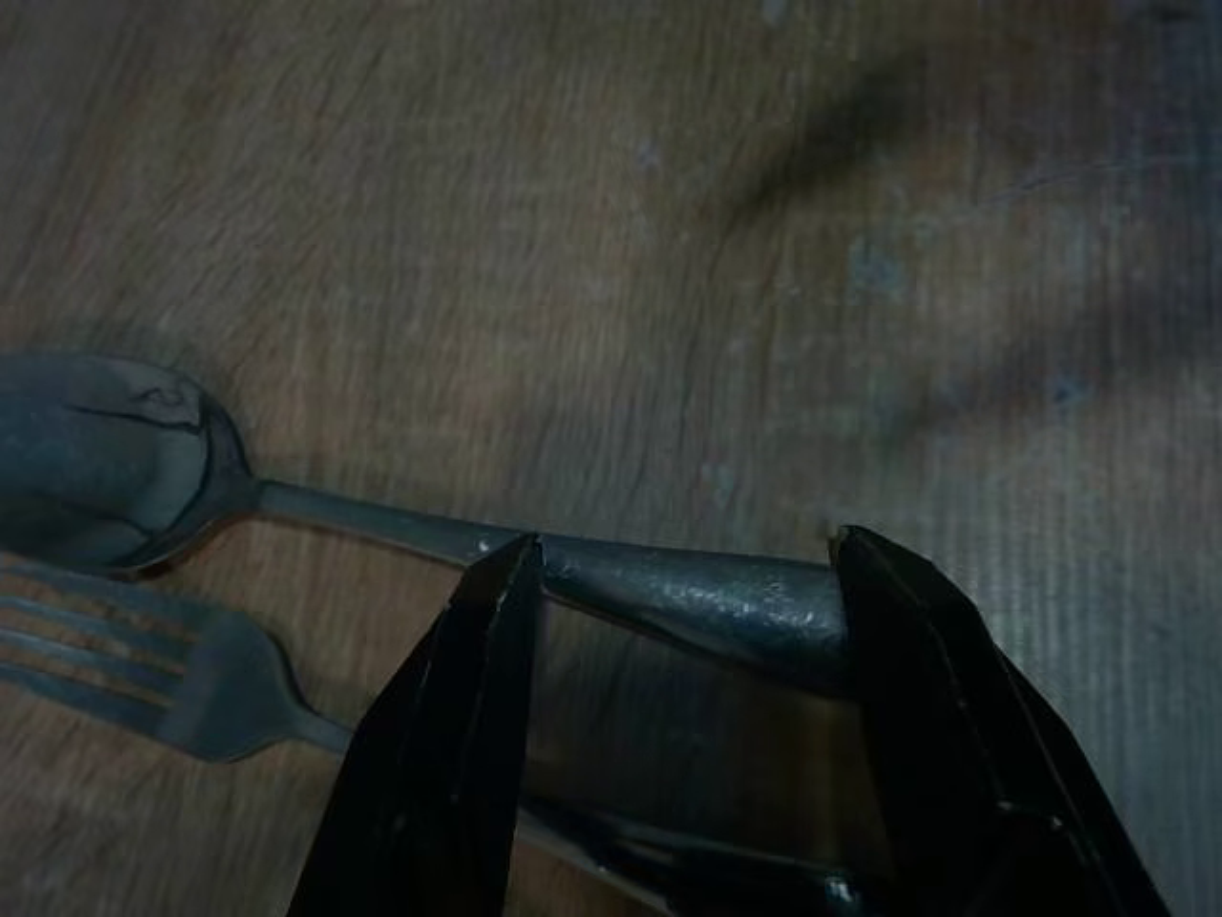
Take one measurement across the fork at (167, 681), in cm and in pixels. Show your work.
Real span ≈ 2.3 cm
Edge pixels: (154, 738), (187, 600)
Span in pixels = √((187 − 154)² + (738 − 600)²) = 142 px
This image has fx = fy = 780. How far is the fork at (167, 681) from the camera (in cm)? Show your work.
Distance = focal length × real span ÷ span in pixels = 780 × 2.3 ÷ 142 = 12.6 cm
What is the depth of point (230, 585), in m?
0.137
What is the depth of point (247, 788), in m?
0.124
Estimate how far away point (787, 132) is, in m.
0.138
